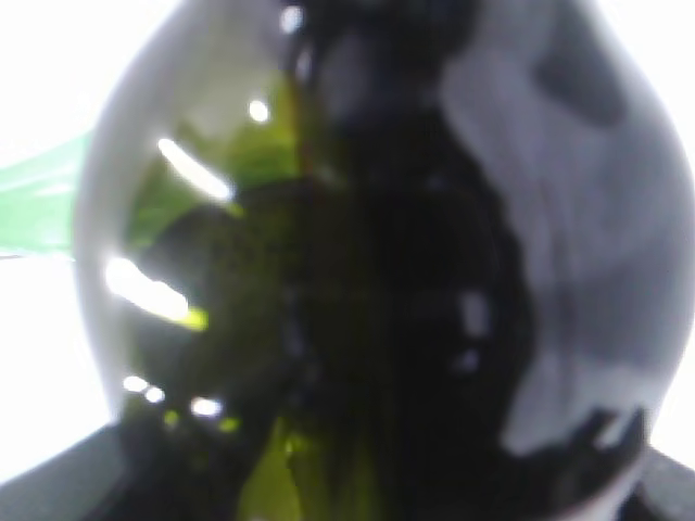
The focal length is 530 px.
Question: Who's farther from the camera here, pixel (x=670, y=48) or pixel (x=135, y=495)?
Answer: pixel (x=670, y=48)

Question: Where along the depth axis is pixel (x=55, y=490), counting from the camera (cm)?
Answer: 6.7

Question: depth from camera for pixel (x=673, y=503)
(in cm)
Answer: 6.4

Question: What distance is pixel (x=654, y=477) from the camera at (cm)?
Answer: 7.1

